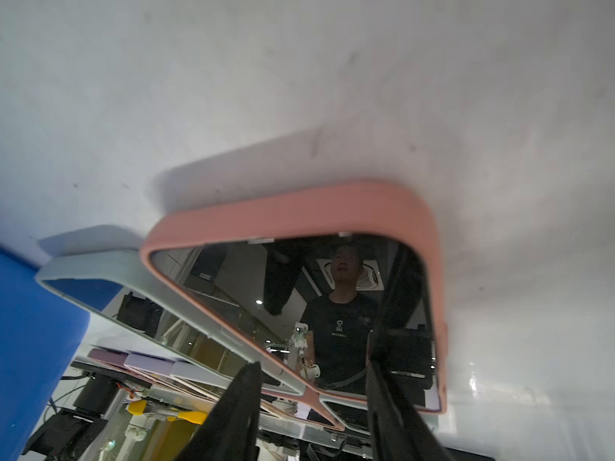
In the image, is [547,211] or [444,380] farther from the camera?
[444,380]

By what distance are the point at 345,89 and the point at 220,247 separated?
0.042m

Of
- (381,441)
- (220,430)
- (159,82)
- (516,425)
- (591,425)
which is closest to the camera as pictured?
(159,82)

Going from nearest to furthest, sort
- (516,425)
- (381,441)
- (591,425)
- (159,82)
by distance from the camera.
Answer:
(159,82) < (381,441) < (591,425) < (516,425)

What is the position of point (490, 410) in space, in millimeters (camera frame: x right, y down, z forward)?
(100, 91, 137)

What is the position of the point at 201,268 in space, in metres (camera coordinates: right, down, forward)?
(-0.029, 0.010, 0.072)

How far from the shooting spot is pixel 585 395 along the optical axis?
96 millimetres

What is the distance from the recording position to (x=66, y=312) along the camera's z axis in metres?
0.146

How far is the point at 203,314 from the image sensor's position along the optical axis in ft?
0.330

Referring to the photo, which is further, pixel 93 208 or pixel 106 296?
pixel 106 296

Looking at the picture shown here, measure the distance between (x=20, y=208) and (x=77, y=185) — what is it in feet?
0.134

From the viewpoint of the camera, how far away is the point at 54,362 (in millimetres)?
140

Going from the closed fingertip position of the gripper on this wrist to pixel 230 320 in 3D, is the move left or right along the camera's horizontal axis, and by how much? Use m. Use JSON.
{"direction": "left", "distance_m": 0.032}

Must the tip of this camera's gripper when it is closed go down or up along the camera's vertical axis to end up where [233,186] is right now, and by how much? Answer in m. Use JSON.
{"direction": "up", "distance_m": 0.060}

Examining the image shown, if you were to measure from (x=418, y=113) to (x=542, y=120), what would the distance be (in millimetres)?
16

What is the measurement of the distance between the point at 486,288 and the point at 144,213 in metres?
0.093

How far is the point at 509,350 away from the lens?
8.5cm

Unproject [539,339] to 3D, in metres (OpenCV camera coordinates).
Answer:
(0.070, 0.030, 0.075)

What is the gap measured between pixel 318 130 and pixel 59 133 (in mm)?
54

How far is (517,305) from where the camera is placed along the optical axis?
0.066 m

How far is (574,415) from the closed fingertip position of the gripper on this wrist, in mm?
123

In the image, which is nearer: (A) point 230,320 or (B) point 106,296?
(A) point 230,320

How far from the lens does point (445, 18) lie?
0.098 ft

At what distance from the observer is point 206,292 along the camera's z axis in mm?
82

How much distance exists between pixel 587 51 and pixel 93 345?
16.20 inches

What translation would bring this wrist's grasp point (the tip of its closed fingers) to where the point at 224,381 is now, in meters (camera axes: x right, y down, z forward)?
(-0.074, 0.069, 0.126)

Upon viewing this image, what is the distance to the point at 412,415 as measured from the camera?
69 millimetres
